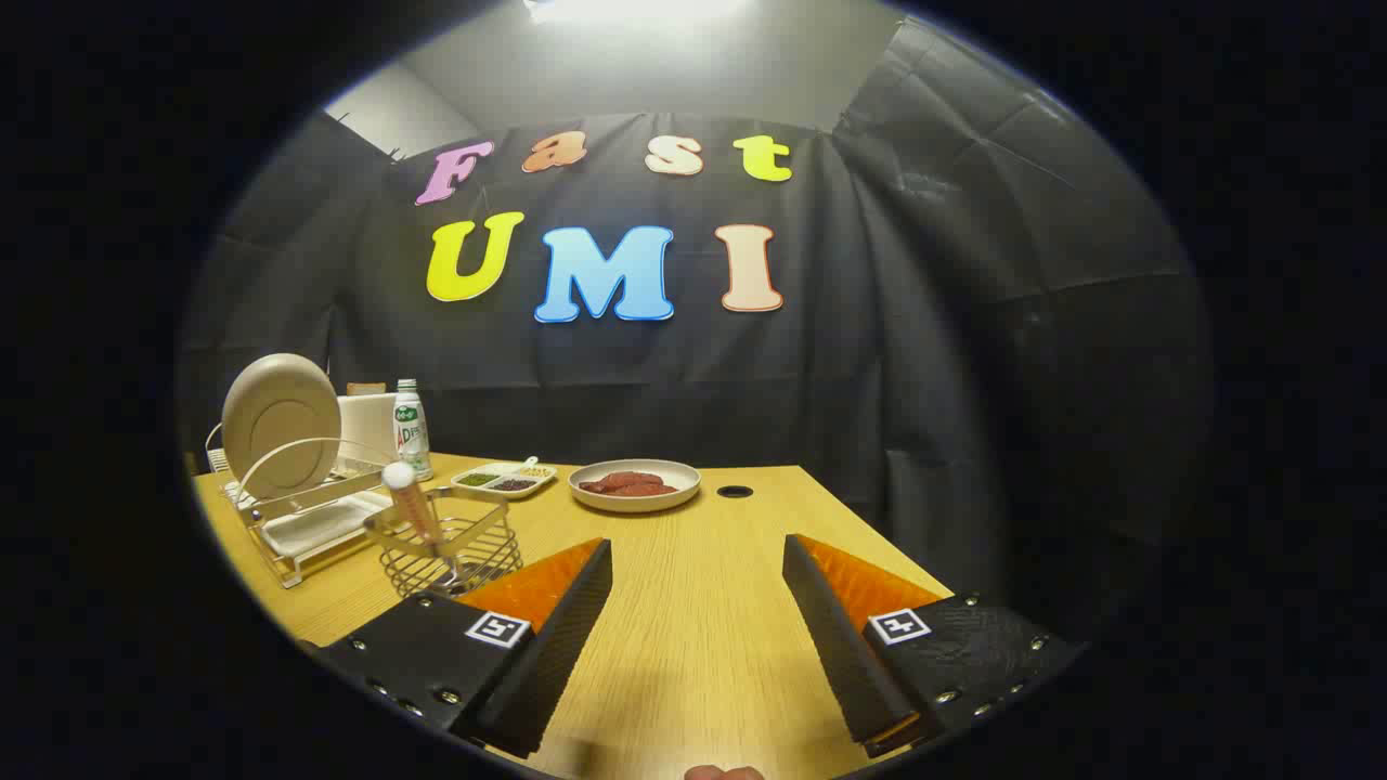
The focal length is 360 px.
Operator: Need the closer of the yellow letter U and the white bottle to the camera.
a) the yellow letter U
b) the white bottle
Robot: b) the white bottle
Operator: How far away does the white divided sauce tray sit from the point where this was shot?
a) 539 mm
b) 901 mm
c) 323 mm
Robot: a) 539 mm
